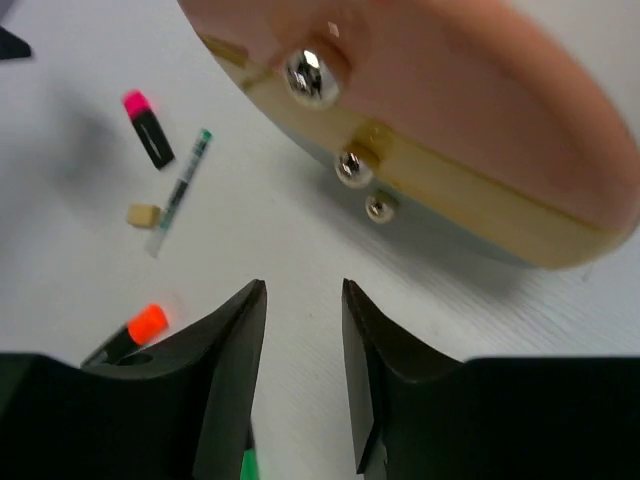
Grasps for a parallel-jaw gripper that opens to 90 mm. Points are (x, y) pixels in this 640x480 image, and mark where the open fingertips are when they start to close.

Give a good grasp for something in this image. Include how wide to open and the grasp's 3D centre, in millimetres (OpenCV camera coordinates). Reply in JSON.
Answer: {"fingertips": [[140, 237], [150, 197]], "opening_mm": 44, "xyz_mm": [-187, -30, 416]}

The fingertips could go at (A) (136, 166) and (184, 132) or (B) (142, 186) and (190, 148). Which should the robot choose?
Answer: A

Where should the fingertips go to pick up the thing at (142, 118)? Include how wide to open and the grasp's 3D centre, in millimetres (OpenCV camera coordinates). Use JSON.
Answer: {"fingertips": [[134, 142], [166, 116]], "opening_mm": 49, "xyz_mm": [-192, -131, 439]}

